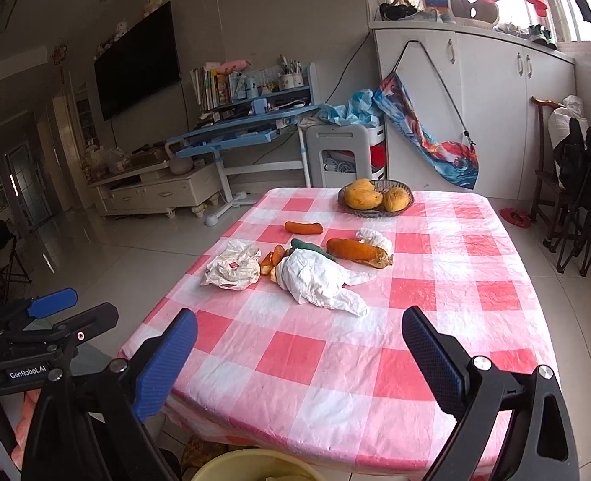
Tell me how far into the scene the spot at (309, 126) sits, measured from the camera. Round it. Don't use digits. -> four feet
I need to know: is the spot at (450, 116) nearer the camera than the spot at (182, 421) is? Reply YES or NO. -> NO
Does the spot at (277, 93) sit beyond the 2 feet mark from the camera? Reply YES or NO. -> YES
